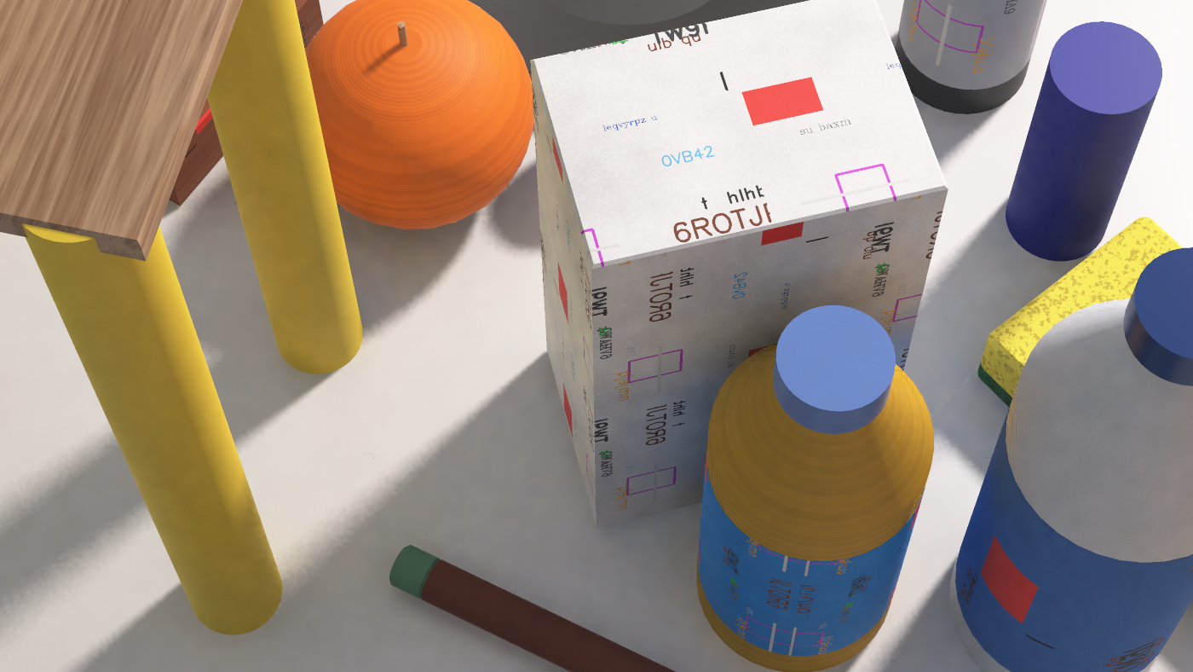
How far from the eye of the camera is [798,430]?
0.581 metres

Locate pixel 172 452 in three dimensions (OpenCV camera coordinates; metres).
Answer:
(-0.108, 0.030, 0.579)

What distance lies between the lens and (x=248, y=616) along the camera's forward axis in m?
0.685

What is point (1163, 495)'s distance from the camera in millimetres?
558

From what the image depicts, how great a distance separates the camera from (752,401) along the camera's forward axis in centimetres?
59.5

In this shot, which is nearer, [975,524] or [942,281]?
[975,524]

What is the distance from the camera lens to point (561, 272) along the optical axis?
64.0 centimetres

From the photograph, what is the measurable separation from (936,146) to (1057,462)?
0.229m

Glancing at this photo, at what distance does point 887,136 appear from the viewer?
0.582m

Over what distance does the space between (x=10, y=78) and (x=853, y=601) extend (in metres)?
0.278

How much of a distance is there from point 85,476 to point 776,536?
0.788ft

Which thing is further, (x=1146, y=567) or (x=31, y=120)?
(x=1146, y=567)

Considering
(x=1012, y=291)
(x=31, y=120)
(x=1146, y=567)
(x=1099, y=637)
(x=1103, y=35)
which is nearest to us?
(x=31, y=120)

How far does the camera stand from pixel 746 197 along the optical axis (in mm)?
574

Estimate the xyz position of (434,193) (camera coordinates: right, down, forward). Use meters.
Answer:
(-0.051, -0.045, 0.715)

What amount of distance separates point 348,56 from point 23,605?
0.197 m

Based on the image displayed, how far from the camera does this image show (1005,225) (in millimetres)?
760
